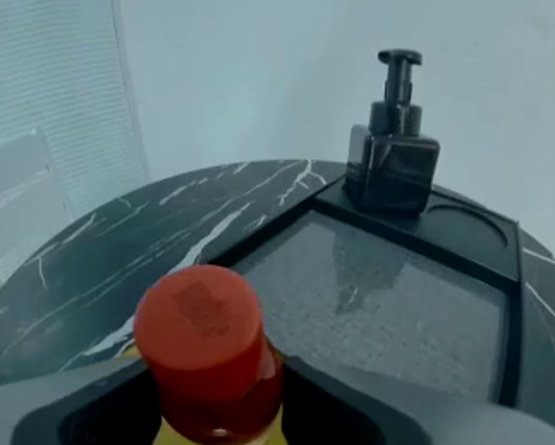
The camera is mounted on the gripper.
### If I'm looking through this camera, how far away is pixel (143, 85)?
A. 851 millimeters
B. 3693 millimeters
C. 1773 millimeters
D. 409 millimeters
A.

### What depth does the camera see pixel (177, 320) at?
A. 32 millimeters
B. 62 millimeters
B.

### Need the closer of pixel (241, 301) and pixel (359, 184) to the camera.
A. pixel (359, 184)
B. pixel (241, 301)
B.

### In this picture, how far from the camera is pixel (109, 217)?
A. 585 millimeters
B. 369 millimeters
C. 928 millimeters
B.

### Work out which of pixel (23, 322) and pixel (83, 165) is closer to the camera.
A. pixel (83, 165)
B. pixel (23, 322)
B.

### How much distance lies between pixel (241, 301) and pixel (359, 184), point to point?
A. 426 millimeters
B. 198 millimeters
B.

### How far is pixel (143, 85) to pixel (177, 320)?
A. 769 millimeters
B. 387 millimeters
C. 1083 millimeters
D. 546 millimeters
C.

